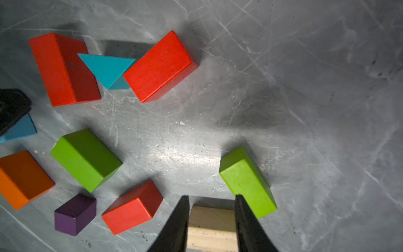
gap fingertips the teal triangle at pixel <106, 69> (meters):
0.136
